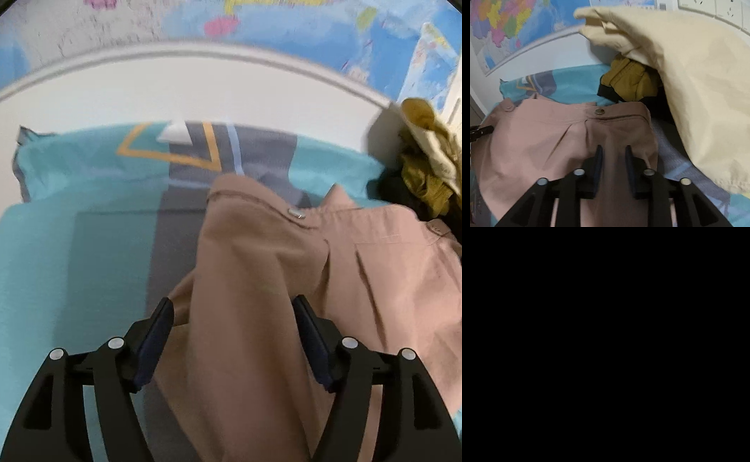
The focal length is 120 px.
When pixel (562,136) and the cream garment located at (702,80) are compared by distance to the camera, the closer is the cream garment located at (702,80).
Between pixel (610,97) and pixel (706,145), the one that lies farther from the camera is pixel (610,97).
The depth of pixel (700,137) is 101 mm.
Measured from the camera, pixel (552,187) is 64 mm away.
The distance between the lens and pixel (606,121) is 162 mm.
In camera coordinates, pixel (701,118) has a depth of 102 mm.
